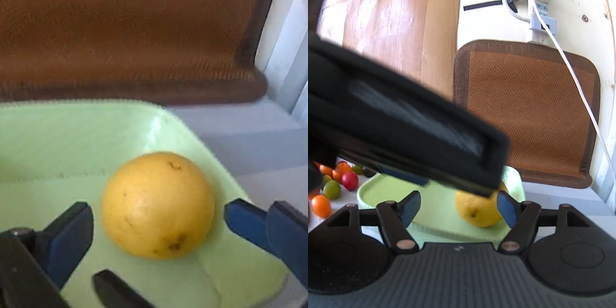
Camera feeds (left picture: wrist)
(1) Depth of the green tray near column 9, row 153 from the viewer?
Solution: 25.3 cm.
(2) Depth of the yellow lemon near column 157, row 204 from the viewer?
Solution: 20.9 cm.
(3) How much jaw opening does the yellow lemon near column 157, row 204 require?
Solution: 6.3 cm.
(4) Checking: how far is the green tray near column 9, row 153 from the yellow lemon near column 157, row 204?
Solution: 11.2 cm.
